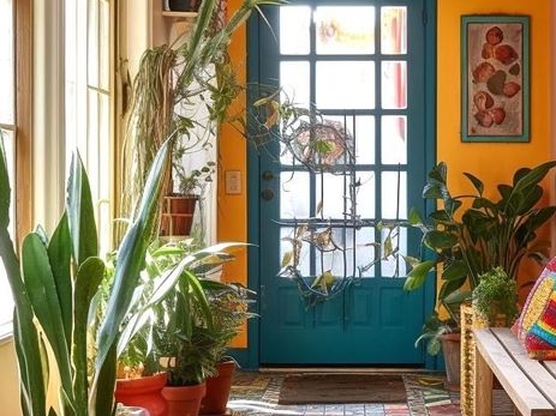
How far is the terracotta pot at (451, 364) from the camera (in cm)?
566.8
